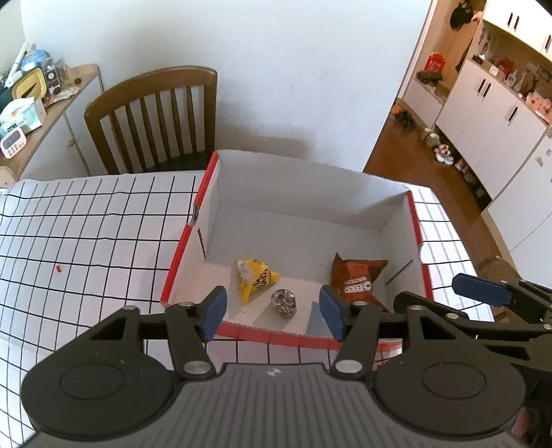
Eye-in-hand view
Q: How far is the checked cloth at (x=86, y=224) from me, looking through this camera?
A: It's roughly 14 inches from the lens.
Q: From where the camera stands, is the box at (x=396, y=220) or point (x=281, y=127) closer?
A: The box at (x=396, y=220).
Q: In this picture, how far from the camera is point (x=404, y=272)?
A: Looks like 12 inches.
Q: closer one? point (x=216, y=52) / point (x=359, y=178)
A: Point (x=359, y=178), it seems.
